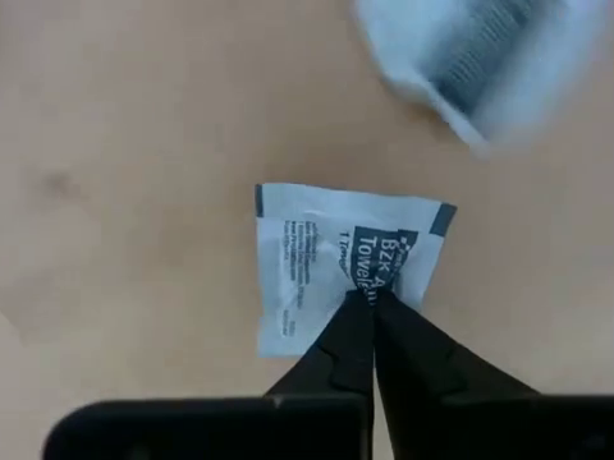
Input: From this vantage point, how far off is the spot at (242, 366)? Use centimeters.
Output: 12.3
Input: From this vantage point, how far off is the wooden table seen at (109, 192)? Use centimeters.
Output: 10.8
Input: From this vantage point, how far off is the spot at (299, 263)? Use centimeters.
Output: 11.0
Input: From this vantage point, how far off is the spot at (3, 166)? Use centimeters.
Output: 10.6
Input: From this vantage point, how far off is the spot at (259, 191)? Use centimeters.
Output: 10.7
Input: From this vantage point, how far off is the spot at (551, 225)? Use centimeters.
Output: 11.2
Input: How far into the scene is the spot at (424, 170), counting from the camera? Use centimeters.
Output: 10.8
